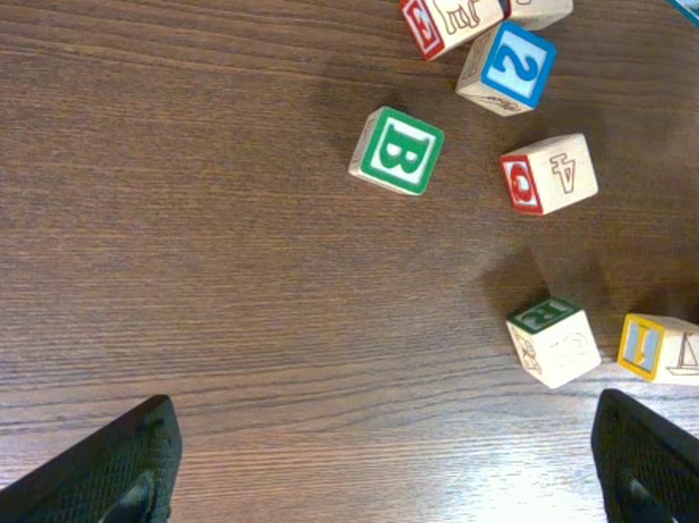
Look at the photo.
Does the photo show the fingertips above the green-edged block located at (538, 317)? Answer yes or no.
no
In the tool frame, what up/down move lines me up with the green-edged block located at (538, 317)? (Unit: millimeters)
down by 78 millimeters
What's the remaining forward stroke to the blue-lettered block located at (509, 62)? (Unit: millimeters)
approx. 164 millimeters
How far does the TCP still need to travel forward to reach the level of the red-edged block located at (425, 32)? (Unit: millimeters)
approx. 175 millimeters
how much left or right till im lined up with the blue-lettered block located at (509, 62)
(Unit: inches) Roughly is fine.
right by 2 inches
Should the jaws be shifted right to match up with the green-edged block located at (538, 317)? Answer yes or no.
yes
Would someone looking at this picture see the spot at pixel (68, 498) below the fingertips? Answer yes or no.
yes
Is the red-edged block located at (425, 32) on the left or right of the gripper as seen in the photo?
right
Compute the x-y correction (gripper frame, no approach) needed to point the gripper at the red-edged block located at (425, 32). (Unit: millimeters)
right by 16 millimeters; up by 54 millimeters
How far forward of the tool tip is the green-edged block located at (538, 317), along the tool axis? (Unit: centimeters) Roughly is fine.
approx. 14 centimeters
